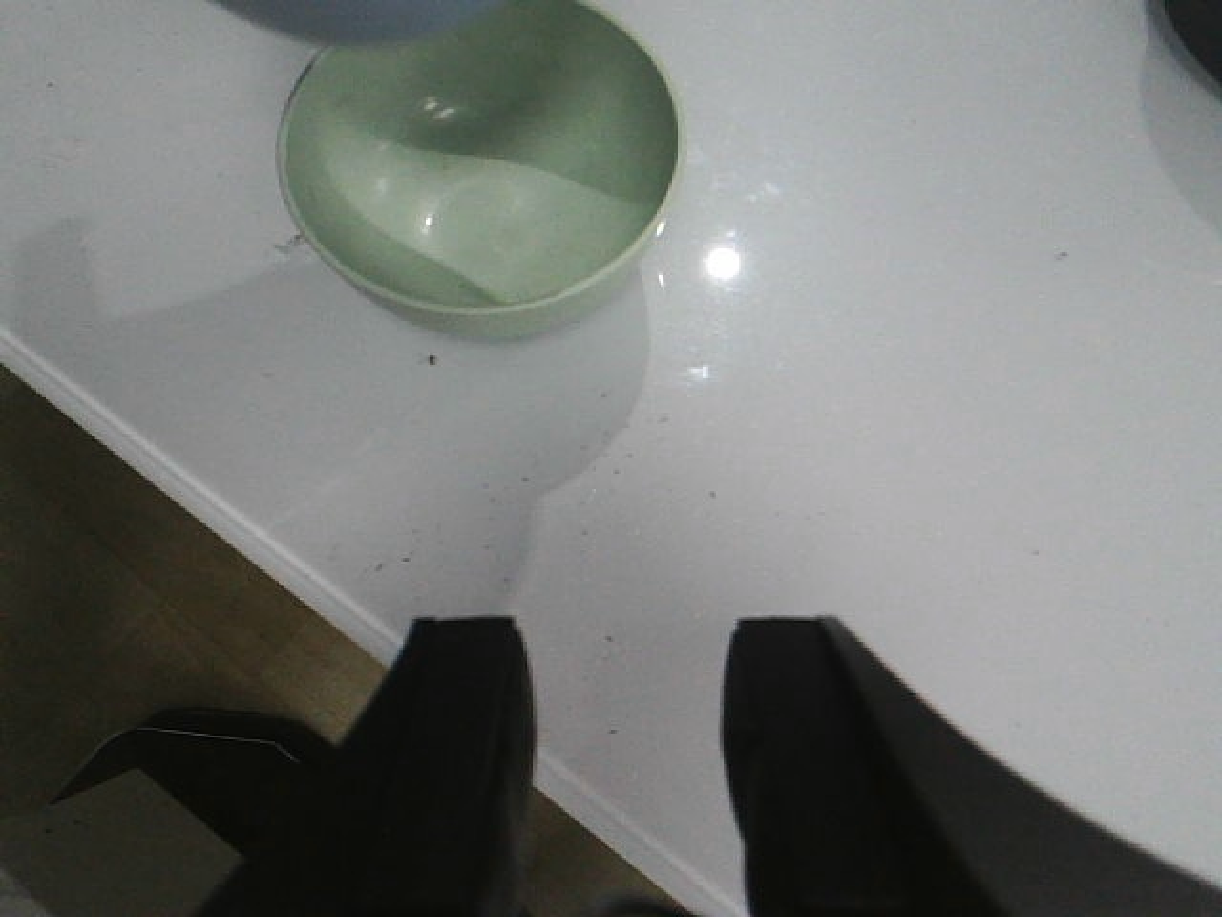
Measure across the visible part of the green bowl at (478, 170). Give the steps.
Actual size ≈ 12.7 cm
Opposite edges: (298, 226), (678, 124)
Apparent size = √((678 − 298)² + (226 − 124)²) = 393 px
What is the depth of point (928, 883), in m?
0.07
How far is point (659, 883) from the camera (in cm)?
28.7
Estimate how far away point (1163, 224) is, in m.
0.38
